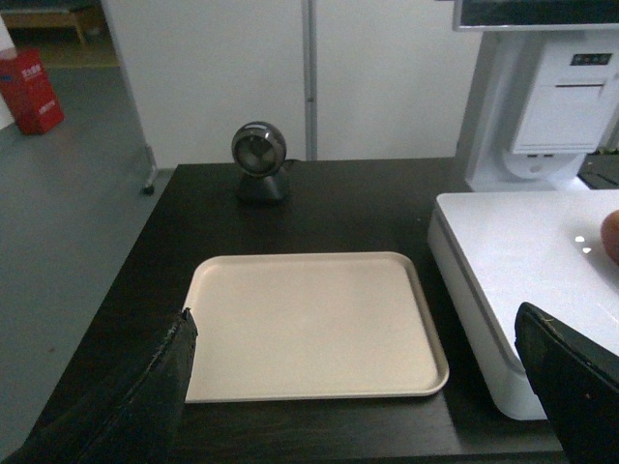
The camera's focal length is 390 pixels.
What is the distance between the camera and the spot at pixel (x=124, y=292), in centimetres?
51.5cm

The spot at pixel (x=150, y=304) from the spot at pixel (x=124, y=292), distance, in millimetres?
47mm

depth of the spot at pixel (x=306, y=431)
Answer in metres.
0.369m

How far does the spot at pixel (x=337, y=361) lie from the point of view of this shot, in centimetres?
42.6cm

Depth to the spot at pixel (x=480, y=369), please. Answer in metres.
0.413m

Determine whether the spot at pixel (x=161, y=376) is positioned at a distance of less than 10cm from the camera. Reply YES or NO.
YES

